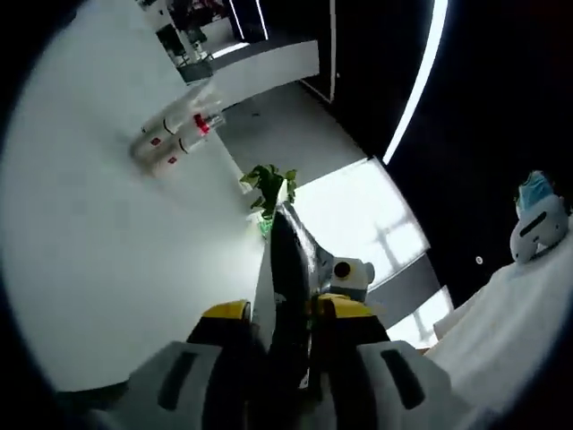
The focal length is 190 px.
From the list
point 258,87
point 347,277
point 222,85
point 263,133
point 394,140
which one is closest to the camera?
point 347,277

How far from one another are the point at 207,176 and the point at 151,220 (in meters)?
0.423

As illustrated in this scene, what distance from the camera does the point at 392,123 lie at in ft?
7.783

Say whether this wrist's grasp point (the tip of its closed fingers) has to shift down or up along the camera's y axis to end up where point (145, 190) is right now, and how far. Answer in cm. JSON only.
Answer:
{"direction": "up", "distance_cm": 9.1}

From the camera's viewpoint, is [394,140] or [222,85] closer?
[394,140]

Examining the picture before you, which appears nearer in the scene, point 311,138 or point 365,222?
point 365,222

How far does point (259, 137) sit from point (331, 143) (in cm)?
121.7

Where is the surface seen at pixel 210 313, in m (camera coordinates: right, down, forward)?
(-0.043, 0.054, 0.086)

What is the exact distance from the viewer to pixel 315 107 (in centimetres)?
316.2

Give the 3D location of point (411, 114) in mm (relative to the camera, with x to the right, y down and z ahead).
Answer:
(1286, -1063, 1476)

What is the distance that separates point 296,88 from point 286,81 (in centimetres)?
92.4

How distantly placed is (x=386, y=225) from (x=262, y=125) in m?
2.602

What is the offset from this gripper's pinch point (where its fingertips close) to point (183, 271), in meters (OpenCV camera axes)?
(-0.174, 0.044, 0.143)

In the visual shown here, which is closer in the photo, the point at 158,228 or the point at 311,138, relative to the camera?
the point at 158,228

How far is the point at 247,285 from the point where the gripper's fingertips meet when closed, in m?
0.459

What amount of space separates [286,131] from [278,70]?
42.78 inches

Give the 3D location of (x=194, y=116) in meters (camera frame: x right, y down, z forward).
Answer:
(-0.169, -0.174, 0.273)

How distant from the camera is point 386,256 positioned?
2.346 metres

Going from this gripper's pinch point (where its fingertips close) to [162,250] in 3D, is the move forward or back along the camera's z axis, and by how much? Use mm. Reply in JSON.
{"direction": "forward", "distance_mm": 114}

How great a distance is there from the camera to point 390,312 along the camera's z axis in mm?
2077

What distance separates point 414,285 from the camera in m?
2.149

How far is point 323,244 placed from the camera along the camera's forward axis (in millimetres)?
2497

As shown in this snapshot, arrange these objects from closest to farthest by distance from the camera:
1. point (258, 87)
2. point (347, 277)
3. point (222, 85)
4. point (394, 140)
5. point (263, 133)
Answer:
point (347, 277), point (394, 140), point (222, 85), point (258, 87), point (263, 133)

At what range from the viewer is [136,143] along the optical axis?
0.225 m

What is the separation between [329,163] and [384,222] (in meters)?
1.220

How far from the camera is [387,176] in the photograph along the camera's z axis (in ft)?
8.918

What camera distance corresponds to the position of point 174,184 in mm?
359
